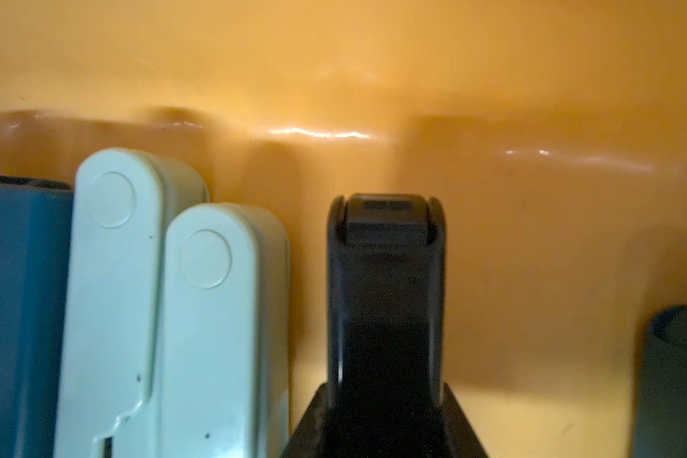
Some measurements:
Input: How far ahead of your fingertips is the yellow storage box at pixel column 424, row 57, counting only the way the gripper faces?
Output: 5.6 cm.
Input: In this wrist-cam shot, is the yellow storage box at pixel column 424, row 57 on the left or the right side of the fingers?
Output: Right.
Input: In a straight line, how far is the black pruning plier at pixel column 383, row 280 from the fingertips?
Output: 4.4 cm.
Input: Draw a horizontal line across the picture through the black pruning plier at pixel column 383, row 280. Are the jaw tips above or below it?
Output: Below.
